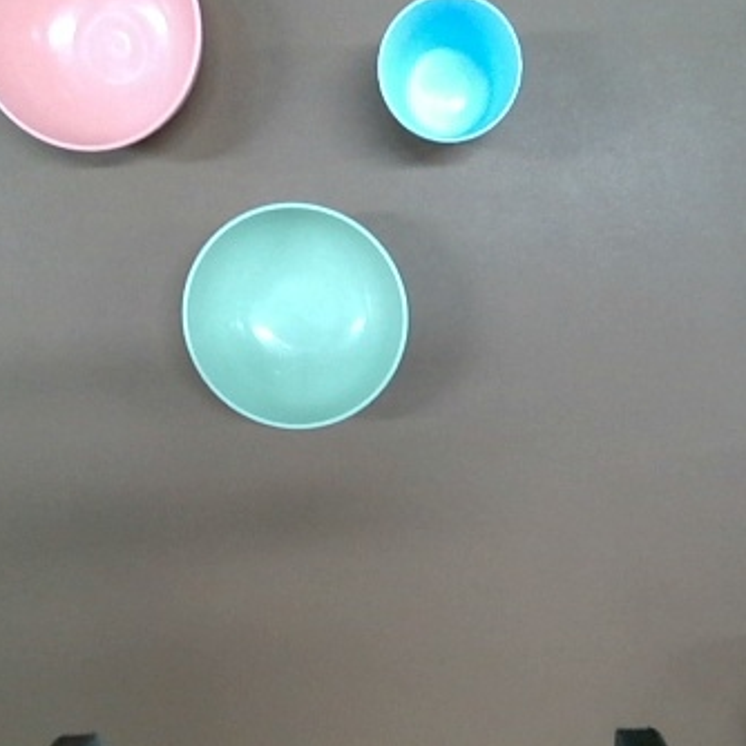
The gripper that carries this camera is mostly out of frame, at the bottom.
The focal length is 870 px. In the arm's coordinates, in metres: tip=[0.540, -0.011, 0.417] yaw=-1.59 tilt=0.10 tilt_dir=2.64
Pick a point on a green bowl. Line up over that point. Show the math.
Green bowl: pixel (293, 300)
Where the gripper would land: (427, 388)
Gap right in the image ≈ -0.084 m
Gap up in the image ≈ 0.061 m
Image right, in the arm's axes = (cos(yaw), sin(yaw)) = (cos(-1.59), sin(-1.59)) = (-0.019, -1.000)
Image up, in the arm's axes = (-sin(yaw), cos(yaw)) = (1.000, -0.019)
Move = gap right * image right + gap up * image up = -0.084 * (-0.019, -1.000) + 0.061 * (1.000, -0.019) = (0.063, 0.083) m
Target = tip + move = (0.540, -0.011) + (0.063, 0.083) = (0.603, 0.072) m
Distance to move = sqrt(0.063^2 + 0.083^2) = 0.104 m
Lined up before moving (within 0.02 m)? 0.104 >= 0.02, so no
